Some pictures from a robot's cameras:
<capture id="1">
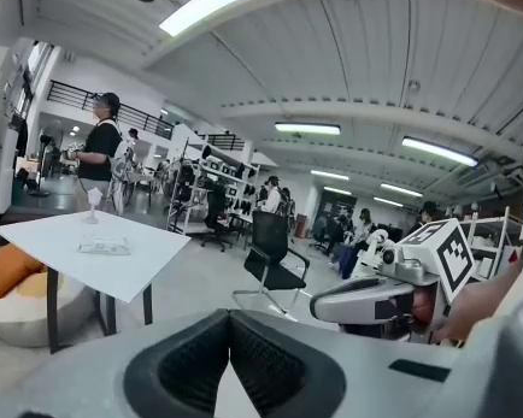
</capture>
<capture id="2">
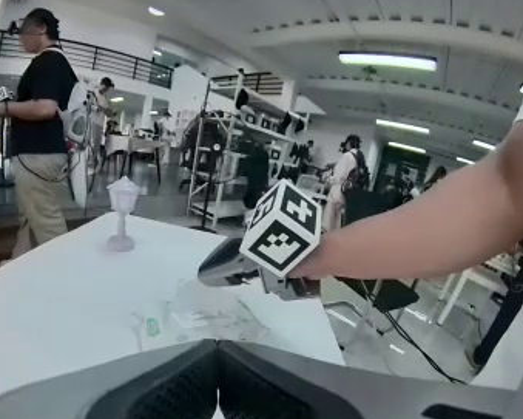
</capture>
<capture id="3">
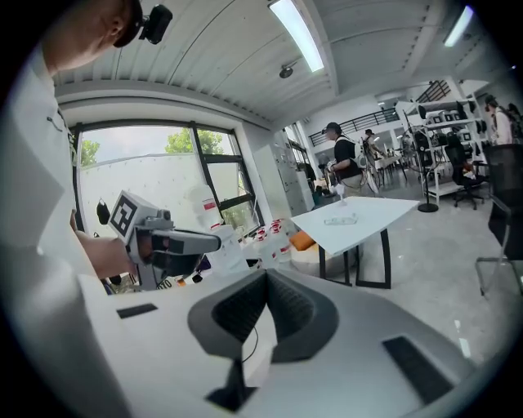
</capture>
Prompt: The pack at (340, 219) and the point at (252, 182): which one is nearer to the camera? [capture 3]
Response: pack at (340, 219)

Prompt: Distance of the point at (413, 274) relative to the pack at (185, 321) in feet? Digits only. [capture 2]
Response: 1.0

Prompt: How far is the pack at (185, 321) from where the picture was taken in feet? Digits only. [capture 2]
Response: 1.0

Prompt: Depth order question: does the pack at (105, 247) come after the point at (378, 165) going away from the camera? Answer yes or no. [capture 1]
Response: no

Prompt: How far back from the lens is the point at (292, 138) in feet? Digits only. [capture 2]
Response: 13.6

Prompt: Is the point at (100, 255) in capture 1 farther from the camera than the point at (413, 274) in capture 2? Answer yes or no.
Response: yes

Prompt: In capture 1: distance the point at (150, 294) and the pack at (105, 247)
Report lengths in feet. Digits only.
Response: 1.8

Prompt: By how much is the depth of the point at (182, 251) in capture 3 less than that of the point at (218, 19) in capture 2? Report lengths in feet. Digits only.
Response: 8.8

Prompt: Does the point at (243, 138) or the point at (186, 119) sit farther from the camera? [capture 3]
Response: point at (243, 138)

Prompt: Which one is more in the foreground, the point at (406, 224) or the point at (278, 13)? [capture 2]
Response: point at (406, 224)

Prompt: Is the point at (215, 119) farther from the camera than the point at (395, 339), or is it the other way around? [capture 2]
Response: point at (215, 119)

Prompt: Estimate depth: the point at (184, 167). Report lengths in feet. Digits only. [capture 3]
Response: 5.2

